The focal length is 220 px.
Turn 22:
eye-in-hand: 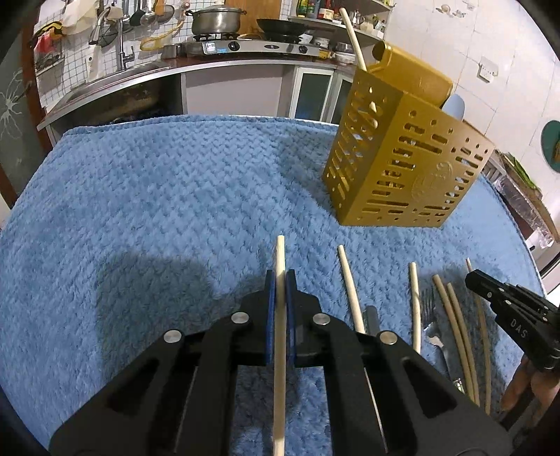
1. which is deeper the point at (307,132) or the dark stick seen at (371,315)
point at (307,132)
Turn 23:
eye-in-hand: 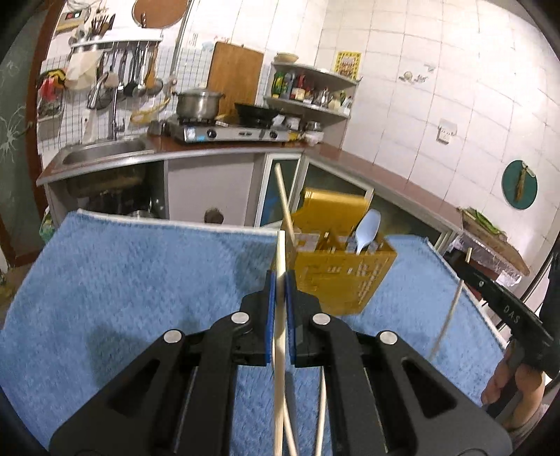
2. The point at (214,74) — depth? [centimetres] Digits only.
119.9
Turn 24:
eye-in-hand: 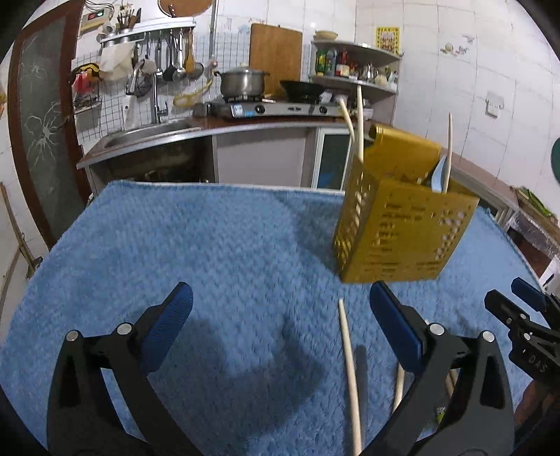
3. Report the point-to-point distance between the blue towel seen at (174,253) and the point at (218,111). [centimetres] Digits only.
102.1
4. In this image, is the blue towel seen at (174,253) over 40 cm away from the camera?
No
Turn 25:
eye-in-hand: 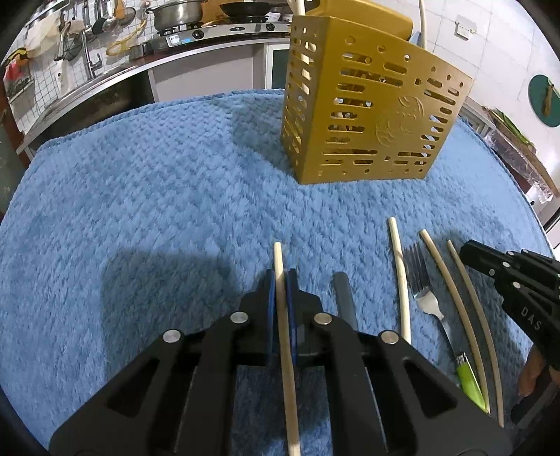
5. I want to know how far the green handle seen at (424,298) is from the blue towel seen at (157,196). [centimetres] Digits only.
22.0
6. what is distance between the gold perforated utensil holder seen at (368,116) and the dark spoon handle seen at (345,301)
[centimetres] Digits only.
12.4
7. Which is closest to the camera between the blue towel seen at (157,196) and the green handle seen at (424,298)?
green handle
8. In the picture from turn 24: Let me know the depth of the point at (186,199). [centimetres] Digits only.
35.5
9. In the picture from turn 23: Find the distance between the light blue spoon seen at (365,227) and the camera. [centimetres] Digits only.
31.2
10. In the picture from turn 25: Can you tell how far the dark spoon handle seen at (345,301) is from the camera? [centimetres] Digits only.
11.9
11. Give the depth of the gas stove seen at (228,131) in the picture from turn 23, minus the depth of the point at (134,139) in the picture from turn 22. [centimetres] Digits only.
78.9
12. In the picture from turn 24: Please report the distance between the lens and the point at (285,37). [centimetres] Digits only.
116.1
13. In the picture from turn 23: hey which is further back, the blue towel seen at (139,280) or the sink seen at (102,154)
sink
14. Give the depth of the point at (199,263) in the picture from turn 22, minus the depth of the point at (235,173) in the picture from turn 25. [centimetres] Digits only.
-2.6
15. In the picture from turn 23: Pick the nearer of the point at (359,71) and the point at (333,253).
point at (333,253)
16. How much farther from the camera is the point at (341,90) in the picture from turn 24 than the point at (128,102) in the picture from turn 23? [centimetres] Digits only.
67.4
